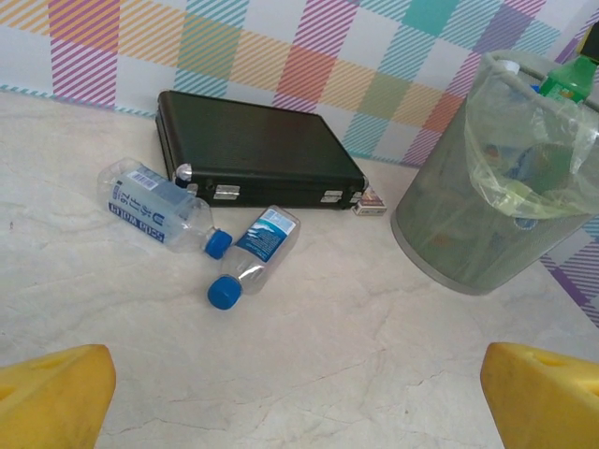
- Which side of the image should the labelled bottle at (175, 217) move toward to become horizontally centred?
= right
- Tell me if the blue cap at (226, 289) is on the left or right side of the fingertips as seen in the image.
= left
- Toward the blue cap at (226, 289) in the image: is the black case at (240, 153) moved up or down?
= down
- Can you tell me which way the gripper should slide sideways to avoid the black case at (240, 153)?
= right
